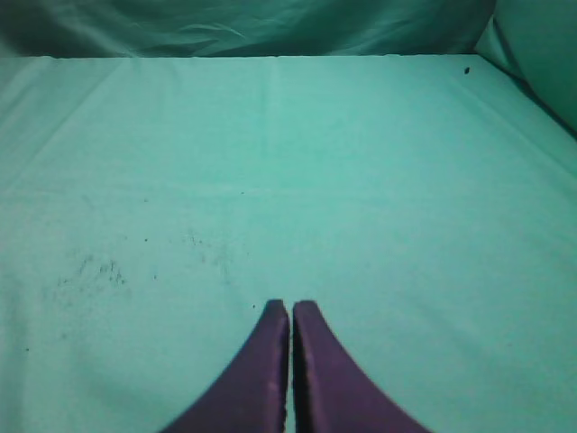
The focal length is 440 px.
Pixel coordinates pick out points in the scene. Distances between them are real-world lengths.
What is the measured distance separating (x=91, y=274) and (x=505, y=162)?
379 millimetres

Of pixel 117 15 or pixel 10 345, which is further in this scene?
pixel 117 15

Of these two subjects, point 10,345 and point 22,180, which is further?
point 22,180

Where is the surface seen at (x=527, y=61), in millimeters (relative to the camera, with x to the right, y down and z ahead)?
(289, -169, 543)

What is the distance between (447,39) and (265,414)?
27.51 inches

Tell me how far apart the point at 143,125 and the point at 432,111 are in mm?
334

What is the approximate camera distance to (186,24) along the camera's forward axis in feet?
2.245

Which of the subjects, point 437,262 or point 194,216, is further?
point 194,216

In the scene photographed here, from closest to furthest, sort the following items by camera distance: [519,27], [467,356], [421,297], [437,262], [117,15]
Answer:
1. [467,356]
2. [421,297]
3. [437,262]
4. [519,27]
5. [117,15]

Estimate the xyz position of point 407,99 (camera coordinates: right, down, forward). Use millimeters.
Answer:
(142, -123, 543)

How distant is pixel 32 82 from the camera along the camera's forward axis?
2.029ft

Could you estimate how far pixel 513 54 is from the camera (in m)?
0.579

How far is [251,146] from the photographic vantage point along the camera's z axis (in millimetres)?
468

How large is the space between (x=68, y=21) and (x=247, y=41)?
0.280 meters

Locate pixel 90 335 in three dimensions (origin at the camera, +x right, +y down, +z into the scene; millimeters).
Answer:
(-129, 87, 287)

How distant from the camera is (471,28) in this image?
0.653m

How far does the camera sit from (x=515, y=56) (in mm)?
571

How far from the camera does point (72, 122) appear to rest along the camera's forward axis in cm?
52.1

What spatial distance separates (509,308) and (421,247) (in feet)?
0.241

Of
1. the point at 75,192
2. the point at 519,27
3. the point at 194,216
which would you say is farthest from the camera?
the point at 519,27

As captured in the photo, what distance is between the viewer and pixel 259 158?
450 mm

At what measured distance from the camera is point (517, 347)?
0.270m
